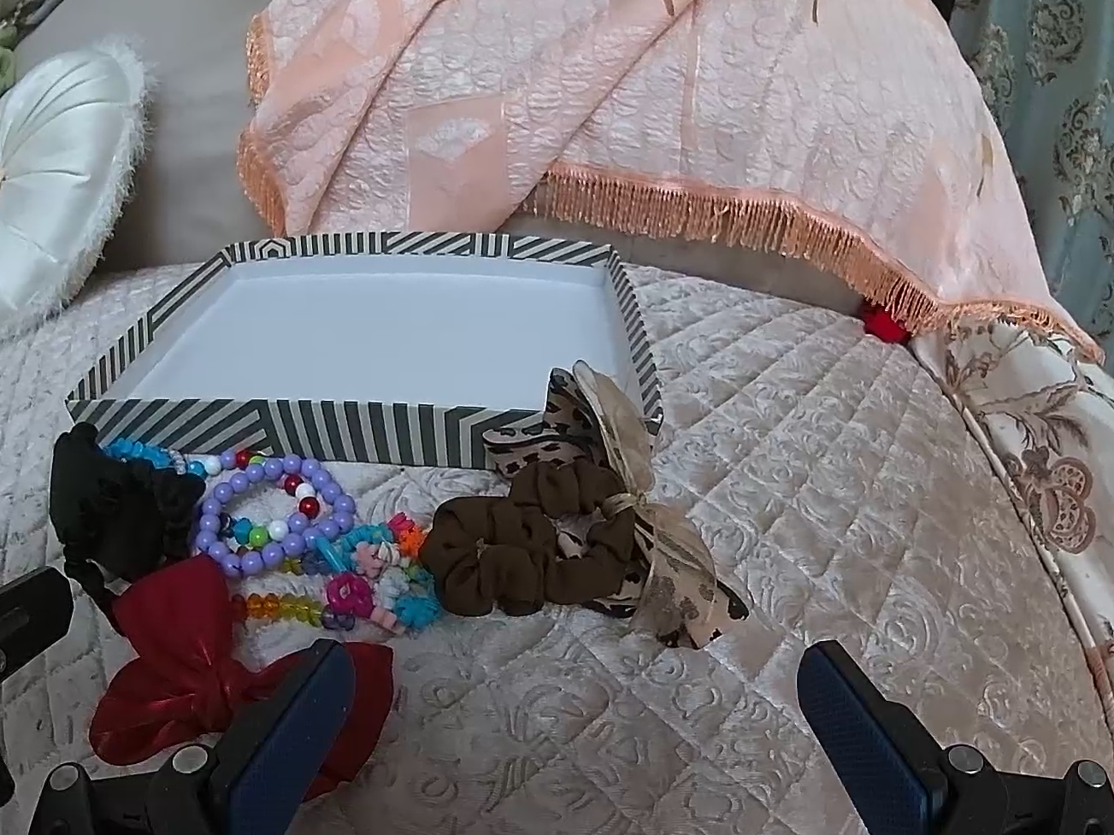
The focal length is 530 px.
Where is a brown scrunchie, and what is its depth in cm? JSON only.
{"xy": [489, 550], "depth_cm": 16.7}
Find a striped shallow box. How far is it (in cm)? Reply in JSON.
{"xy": [328, 431], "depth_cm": 21.9}
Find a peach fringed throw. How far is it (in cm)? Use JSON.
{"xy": [741, 67], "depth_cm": 33.2}
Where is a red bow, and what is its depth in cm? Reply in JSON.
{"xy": [185, 685], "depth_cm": 12.5}
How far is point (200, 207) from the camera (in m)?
0.433
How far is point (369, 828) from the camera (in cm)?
12.4
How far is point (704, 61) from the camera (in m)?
0.333
